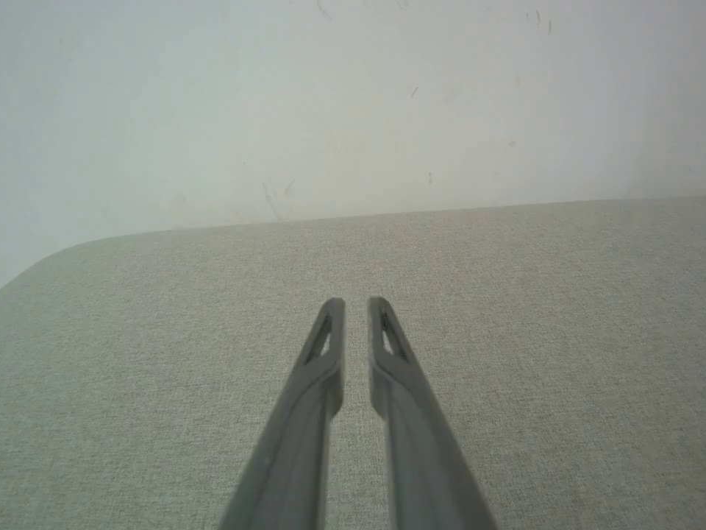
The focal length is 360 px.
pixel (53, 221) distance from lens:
61.9 centimeters
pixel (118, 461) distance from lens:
20.3 centimeters
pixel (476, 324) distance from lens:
25.3 centimeters
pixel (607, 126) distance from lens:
52.8 centimeters
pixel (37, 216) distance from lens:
61.2 centimeters
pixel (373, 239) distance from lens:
38.0 centimeters
